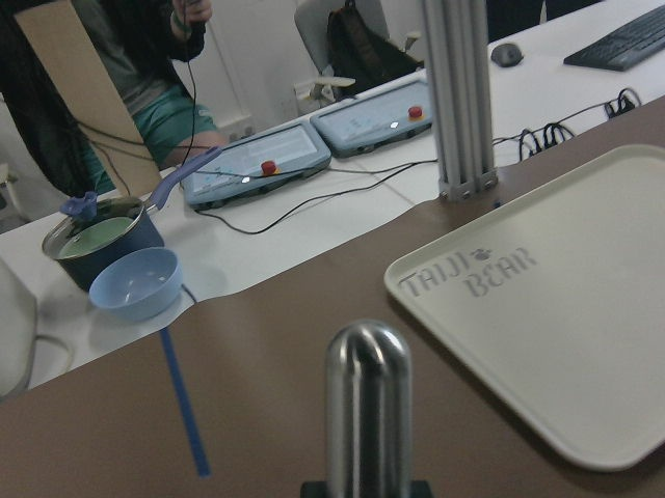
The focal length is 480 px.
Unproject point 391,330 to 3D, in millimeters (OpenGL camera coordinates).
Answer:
(14, -19, -117)

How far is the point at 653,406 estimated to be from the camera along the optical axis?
33.5 cm

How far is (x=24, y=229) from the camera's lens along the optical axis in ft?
3.305

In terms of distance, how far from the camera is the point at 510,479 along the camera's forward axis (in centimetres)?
31.9

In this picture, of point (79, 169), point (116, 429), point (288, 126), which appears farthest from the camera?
point (79, 169)

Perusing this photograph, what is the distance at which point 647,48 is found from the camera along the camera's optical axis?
1039mm

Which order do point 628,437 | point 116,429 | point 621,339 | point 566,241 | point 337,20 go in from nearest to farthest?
point 628,437 < point 621,339 < point 116,429 < point 566,241 < point 337,20

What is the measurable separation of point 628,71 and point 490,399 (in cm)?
93.8

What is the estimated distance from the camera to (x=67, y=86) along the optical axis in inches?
32.17

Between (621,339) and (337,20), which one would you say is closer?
(621,339)

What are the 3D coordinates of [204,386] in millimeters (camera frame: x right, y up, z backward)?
(-117, -123, -440)

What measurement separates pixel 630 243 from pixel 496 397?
22.3 centimetres

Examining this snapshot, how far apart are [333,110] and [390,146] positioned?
0.753ft

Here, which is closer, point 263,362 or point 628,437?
point 628,437

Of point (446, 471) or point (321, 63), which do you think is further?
point (321, 63)

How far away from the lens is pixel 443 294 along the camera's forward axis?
1.531 feet

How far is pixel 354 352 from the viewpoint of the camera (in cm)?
11.0

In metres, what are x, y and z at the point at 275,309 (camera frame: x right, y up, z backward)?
(-0.059, -0.060, -0.502)

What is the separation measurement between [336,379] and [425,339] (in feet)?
1.086

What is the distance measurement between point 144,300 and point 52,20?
1.630 ft

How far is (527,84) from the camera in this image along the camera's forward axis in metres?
1.055

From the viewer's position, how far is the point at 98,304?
637 millimetres

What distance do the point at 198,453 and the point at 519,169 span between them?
0.484m
